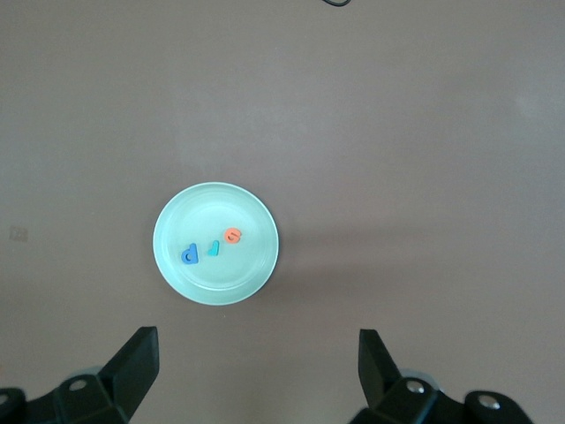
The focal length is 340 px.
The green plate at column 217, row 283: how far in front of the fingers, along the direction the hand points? 39.6cm
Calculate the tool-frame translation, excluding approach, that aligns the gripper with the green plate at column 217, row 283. left 9.7cm; down 10.4cm
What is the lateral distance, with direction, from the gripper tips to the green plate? left 9.7cm
